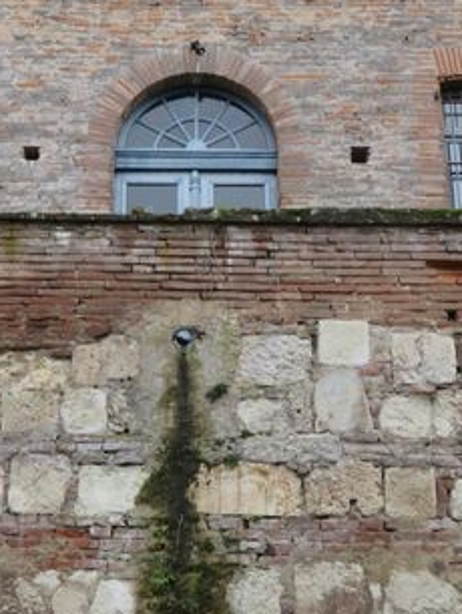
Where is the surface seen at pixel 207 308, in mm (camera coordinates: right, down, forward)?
(-123, 4, 6650)

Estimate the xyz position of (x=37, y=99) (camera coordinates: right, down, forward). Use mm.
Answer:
(-1912, -2050, 12225)

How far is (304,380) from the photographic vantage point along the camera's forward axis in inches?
257

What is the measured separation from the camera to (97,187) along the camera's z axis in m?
11.9

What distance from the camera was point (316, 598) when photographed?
20.1 feet

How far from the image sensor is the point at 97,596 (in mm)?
6104

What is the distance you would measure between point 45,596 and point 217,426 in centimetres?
119

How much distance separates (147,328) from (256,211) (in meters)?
0.90

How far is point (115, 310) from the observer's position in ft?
21.8

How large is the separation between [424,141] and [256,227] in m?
5.69

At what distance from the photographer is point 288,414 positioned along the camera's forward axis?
6469 mm

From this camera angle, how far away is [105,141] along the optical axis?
1206cm

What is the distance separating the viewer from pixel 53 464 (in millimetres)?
6330

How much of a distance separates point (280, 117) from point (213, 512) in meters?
6.61

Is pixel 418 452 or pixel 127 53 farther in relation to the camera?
pixel 127 53

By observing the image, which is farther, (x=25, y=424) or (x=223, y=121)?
(x=223, y=121)

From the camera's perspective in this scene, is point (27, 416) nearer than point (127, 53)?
Yes

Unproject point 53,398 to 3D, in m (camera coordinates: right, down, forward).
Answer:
(-0.91, 0.47, 6.46)

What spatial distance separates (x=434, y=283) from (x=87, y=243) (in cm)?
188

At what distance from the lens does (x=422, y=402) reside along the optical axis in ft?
21.3

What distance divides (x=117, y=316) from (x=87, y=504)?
1.01 metres
